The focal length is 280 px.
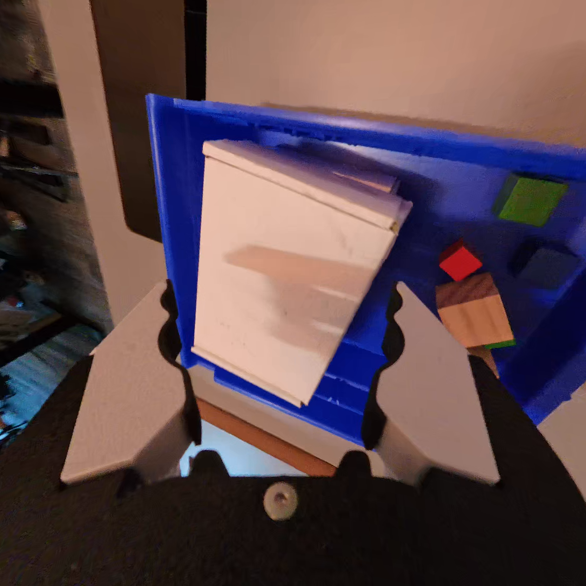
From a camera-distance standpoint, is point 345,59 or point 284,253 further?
point 345,59

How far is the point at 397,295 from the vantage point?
0.120 metres

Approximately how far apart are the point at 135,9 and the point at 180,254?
0.204 m

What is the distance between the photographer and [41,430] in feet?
0.201

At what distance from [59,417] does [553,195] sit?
0.249 meters

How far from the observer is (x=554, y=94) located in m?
0.176

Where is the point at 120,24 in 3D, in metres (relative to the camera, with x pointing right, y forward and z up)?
(-0.146, 0.244, 0.223)

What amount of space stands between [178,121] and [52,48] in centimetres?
23.6

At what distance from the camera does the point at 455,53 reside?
183mm

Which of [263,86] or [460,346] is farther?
[263,86]

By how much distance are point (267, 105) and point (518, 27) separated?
0.158 metres

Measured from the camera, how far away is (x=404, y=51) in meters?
0.191

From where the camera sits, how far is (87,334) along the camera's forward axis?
6.560 feet

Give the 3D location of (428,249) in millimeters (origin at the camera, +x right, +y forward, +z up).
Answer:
(109, 237, 34)

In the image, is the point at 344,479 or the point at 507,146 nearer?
the point at 344,479

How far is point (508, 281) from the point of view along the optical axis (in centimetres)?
22.6

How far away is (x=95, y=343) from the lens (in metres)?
2.025
